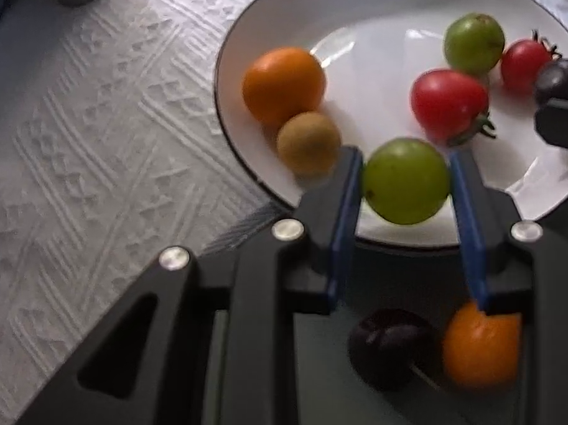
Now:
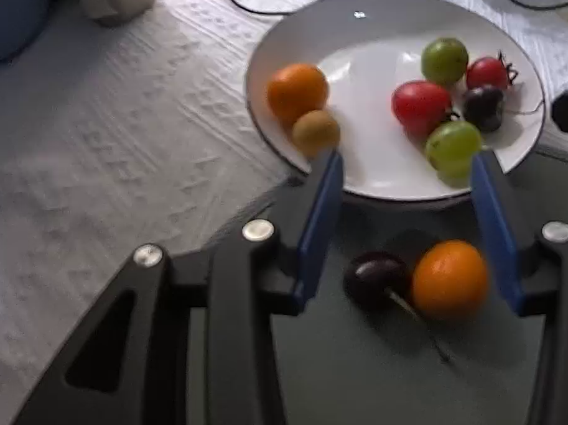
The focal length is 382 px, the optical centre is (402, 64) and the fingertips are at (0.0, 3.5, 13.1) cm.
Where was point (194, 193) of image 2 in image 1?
[156, 218]
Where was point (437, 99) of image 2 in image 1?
[470, 93]
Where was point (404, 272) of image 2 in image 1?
[431, 339]
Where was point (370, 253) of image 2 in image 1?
[385, 312]
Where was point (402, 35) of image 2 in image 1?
[417, 9]
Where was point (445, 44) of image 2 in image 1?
[475, 22]
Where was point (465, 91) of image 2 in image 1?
[500, 83]
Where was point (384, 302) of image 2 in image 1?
[405, 376]
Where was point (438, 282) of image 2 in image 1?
[479, 358]
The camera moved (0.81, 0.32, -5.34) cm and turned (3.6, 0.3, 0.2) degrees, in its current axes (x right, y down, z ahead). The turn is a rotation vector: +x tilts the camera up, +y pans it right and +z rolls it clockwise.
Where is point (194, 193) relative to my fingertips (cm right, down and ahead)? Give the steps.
In image 1: (156, 218)
Lens distortion: too large to triangulate
Depth ≈ 17.3 cm
Right of the camera ≈ -11.1 cm
Down from the camera ≈ 6.9 cm
From the fingertips = (right, down, depth) - fingertips = (-11.1, 6.9, 17.3) - (0.0, 3.5, 13.1) = (-11.1, 3.4, 4.2) cm
Between the fingers? no
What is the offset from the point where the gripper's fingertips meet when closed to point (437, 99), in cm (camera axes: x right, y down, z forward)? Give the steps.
In image 1: (470, 93)
Lens distortion: small
With the camera's turn undone = (470, 93) rotated by (-3.6, -0.3, -0.2) degrees = (469, 117)
Shift in x = 469 - 437 = 32 px
Pixels from centre = 469 - 402 = 67 px
Depth = (focal length × move right - pixels from centre × move ahead) / shift = (382 × 0.81 - 67 × (-5.34)) / 32 = (309.42 - (-357.78)) / 32 = 667.2 / 32 = 20.9 cm
Right of the camera = (x - centre x) × depth / focal length = (437 - 402) × 20.9 / 382 = 1.9 cm
Down from the camera = (y - centre y) × depth / focal length = (99 - 64) × 20.9 / 382 = 1.9 cm
From the fingertips = (right, down, depth) - fingertips = (1.9, 1.9, 20.9) - (0.0, 3.5, 13.1) = (1.9, -1.6, 7.8) cm
Between the fingers? no
